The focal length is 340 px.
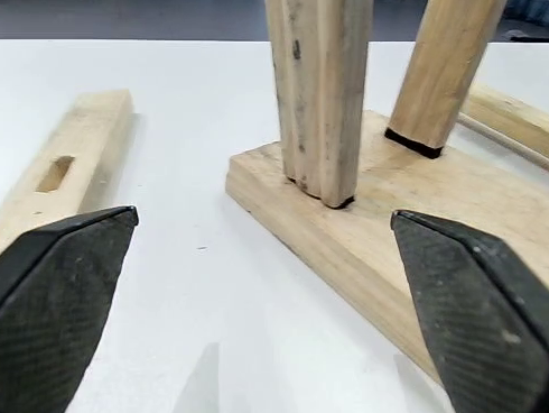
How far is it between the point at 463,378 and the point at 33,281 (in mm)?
79

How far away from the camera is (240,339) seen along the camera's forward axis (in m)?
0.14

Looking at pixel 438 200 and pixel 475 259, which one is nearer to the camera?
pixel 475 259

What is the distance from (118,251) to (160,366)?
0.201 ft

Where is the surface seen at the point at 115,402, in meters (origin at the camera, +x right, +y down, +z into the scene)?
(-0.053, 0.066, 0.115)

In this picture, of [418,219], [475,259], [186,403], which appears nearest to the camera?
[475,259]

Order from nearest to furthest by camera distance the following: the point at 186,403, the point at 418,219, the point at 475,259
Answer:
the point at 475,259 → the point at 418,219 → the point at 186,403

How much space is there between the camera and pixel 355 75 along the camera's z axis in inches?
4.94

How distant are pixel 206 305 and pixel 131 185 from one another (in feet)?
0.31

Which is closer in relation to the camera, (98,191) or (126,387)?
(126,387)

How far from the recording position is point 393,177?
0.635ft

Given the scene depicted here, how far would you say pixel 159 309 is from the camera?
144mm

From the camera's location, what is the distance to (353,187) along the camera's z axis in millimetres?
166

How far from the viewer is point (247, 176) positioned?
187mm

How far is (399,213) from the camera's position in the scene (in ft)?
0.30

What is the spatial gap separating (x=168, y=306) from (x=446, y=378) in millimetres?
110

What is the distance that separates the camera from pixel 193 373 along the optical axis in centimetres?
12.6

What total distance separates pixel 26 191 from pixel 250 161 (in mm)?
110

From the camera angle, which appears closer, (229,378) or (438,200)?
(229,378)

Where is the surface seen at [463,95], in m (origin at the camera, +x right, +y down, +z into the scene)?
(0.112, -0.066, 0.202)

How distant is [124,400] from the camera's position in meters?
0.12

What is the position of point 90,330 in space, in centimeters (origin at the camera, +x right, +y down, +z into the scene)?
(-3.9, 2.6, 7.3)

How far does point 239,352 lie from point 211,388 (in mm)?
16
